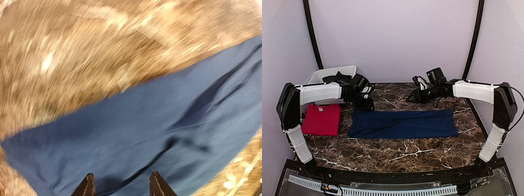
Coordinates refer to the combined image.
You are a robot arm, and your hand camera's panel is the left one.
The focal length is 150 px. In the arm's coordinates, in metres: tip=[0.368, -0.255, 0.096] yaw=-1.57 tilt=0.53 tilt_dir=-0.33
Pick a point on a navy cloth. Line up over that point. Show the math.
Navy cloth: pixel (158, 126)
Going straight down, the gripper lands at: (110, 151)
Error right in the picture: about 0.063 m
Error up in the picture: about 0.028 m
Picture right, in the arm's axes = (cos(yaw), sin(yaw)) = (cos(-1.57), sin(-1.57)) = (0.001, -1.000)
Picture up, in the arm's axes = (-sin(yaw), cos(yaw)) = (1.000, 0.001)
Move = error right * picture right + error up * picture up = 0.063 * (0.001, -1.000) + 0.028 * (1.000, 0.001) = (0.028, -0.063) m
Target = tip + move = (0.368, -0.255) + (0.028, -0.063) = (0.396, -0.318) m
Length of the move = sqrt(0.028^2 + (-0.063)^2) = 0.069 m
Lined up to begin with (within 0.02 m)? 0.069 >= 0.02, so no
